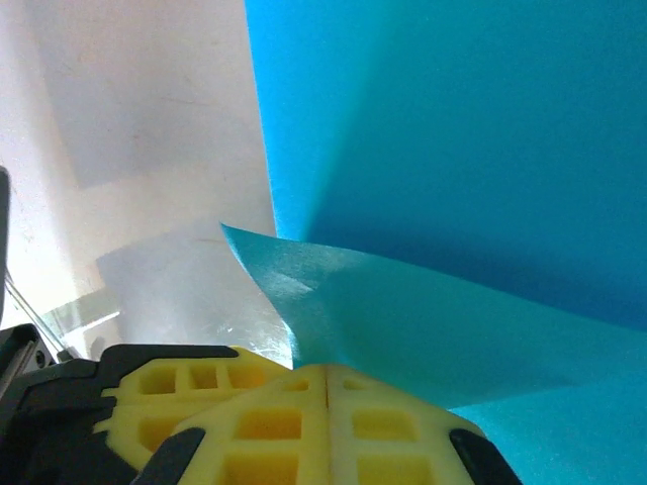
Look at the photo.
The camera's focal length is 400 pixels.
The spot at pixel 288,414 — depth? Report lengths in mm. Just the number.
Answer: 71
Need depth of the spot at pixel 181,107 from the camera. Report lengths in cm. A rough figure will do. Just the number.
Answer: 12
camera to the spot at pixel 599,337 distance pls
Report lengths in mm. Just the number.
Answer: 65
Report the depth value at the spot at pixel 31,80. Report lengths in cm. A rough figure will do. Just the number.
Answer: 20
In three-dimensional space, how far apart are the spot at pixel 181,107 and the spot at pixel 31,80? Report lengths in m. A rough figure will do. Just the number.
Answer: 0.14
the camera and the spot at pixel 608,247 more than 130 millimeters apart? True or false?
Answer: false
